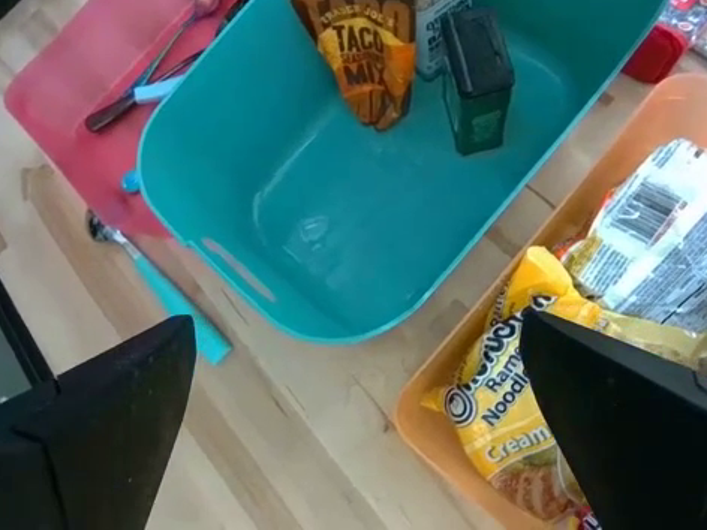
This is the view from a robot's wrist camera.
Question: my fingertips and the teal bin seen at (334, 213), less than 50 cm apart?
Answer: Yes.

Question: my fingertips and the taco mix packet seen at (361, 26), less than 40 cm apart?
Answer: Yes.

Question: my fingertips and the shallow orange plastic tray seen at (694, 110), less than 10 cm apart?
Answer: No.

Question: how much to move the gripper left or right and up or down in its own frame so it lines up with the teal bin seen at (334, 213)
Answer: 0.3 cm left; 4.1 cm down.

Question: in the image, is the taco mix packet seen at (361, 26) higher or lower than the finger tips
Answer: Higher.

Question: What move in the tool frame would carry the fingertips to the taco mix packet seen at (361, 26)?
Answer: 1.2 cm right; 8.4 cm up; 23.2 cm forward.

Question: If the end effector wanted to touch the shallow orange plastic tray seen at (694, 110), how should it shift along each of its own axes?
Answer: 19.6 cm right; 3.8 cm up; 18.6 cm forward.

